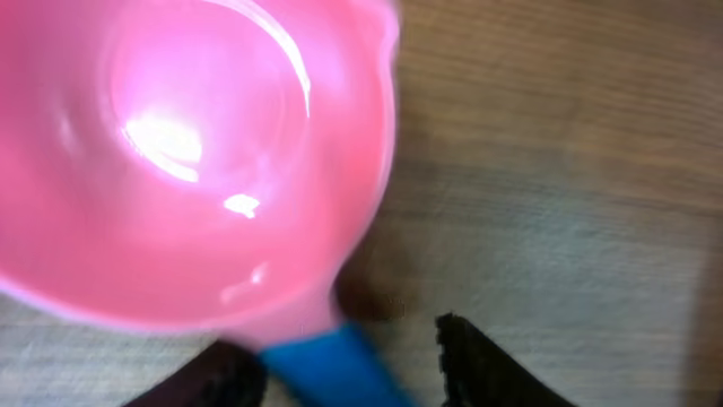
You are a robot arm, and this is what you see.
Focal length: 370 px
In this image, is the scoop located at (193, 158) over 0.05 meters away from the camera?
Answer:
yes
please estimate depth for the surface at (665, 289)
Give it in meters.
Answer:
around 0.125 meters
For this image, determine the depth of the surface at (550, 360). Give it in meters.
Answer:
around 0.120 meters
I'd like to know the distance between the surface at (550, 360) and the surface at (127, 114). Give it in meters.
Answer:
around 0.140 meters
